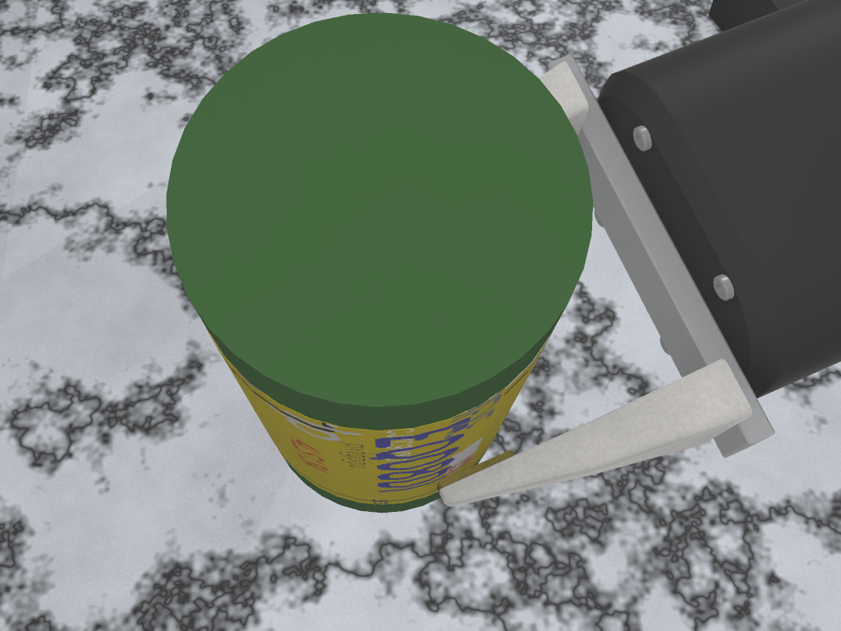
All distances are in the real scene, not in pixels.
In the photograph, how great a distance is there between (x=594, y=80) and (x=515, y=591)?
26.7 cm

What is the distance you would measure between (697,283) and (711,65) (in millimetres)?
44

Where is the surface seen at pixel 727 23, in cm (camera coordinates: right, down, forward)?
(15.9, -15.2, 53.0)

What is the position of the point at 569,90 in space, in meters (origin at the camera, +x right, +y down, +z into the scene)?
(0.031, -0.046, 0.210)

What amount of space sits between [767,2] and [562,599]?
304 millimetres

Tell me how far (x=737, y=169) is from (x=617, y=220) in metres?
0.031

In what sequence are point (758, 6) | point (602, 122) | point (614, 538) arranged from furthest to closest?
point (758, 6) > point (614, 538) > point (602, 122)

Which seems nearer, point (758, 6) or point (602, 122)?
point (602, 122)

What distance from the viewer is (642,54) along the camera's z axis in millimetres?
527

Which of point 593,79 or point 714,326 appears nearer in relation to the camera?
point 714,326

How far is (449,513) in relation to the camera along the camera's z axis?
0.391 metres

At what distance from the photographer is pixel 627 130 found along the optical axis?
21.0 cm

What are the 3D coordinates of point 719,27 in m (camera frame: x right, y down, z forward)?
(0.158, -0.152, 0.537)

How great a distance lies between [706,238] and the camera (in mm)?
195

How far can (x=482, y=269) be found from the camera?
5.04 inches

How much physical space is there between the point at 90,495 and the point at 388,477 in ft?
0.828

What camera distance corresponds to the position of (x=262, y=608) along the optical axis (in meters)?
0.372

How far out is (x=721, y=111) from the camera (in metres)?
0.198

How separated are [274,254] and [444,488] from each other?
8.5cm

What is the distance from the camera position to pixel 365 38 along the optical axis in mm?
137

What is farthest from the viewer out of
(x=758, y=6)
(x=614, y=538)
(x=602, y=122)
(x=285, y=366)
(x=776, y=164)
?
(x=758, y=6)

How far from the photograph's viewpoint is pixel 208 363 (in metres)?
0.427
